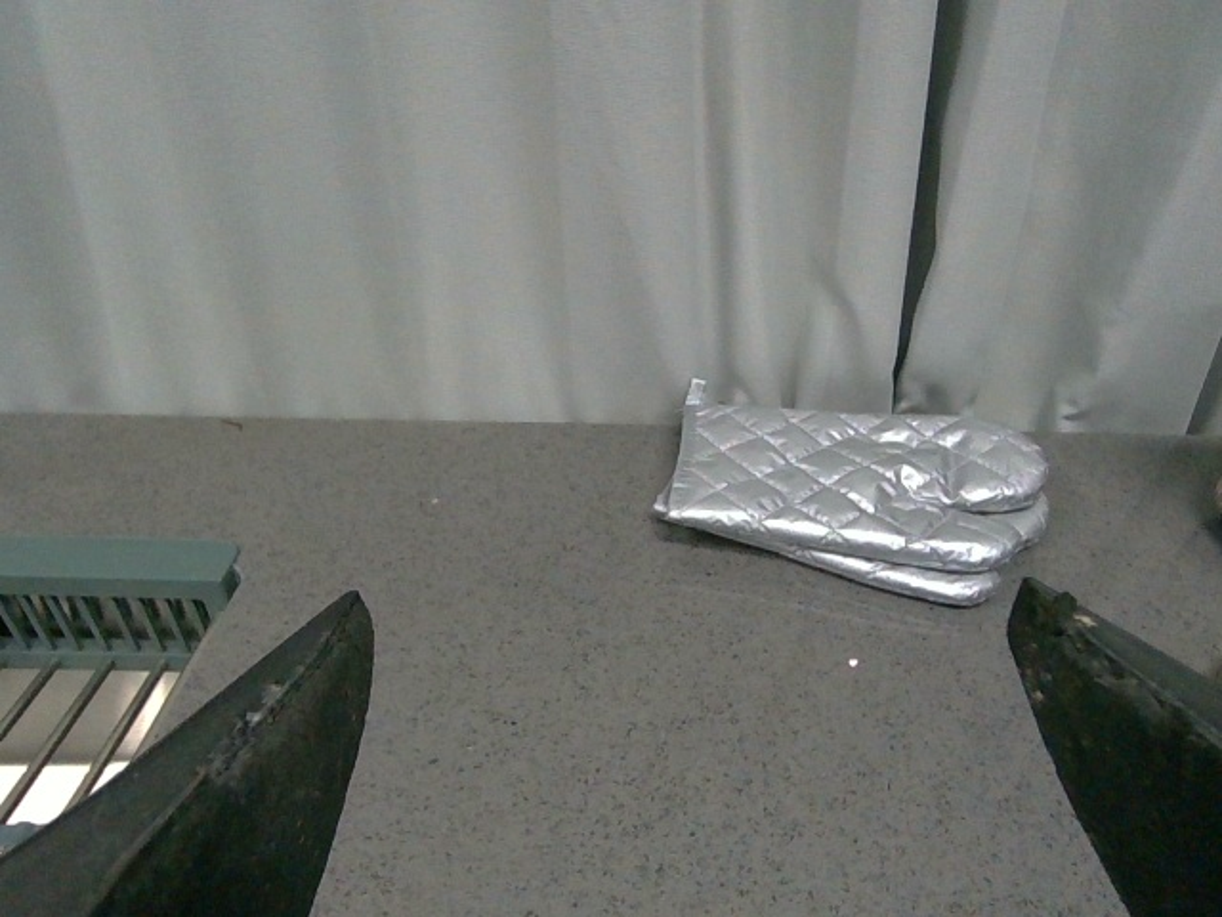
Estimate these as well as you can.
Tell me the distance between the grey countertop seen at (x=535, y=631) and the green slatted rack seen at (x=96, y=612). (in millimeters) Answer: 279 millimeters
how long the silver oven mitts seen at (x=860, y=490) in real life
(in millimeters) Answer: 246 millimeters
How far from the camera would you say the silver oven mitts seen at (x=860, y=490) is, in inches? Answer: 20 inches
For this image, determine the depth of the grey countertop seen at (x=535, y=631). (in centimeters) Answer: 45 centimeters
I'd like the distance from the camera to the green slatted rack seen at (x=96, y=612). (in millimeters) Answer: 473 millimeters
